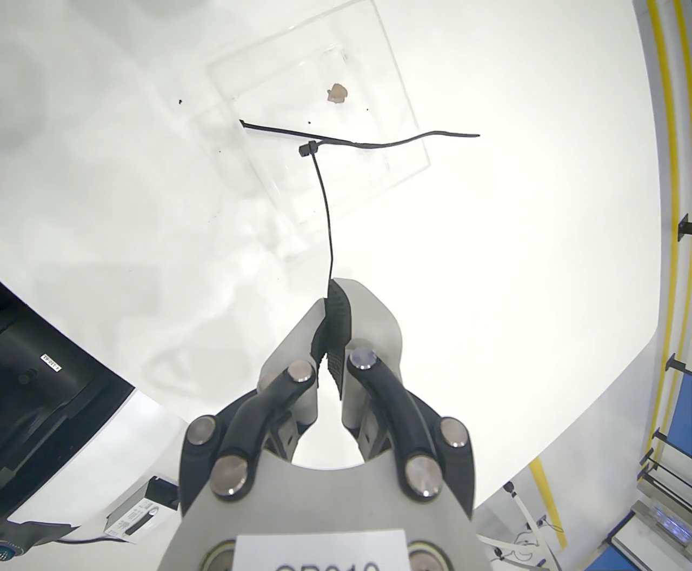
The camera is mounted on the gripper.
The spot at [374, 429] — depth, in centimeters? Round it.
The spot at [374, 429] sits about 7 centimeters away.

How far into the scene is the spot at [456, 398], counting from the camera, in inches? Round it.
Roughly 12 inches.

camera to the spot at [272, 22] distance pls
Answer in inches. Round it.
Depth: 6 inches.

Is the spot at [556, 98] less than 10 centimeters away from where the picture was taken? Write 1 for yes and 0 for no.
0

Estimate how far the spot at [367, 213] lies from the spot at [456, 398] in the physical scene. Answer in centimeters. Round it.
Just about 24 centimeters.

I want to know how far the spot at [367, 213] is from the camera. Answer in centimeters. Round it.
I'd say 21 centimeters.

